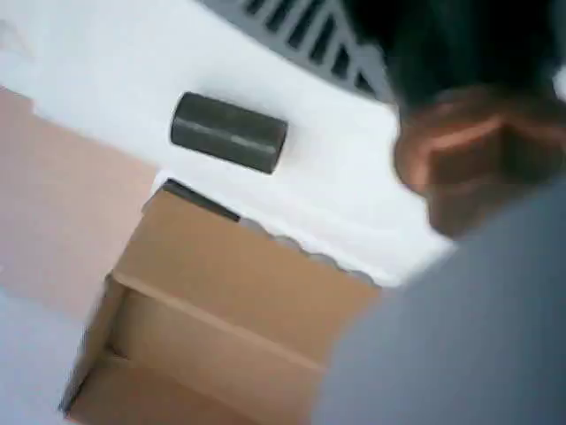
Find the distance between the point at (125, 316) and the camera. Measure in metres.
I'd say 0.222 m.

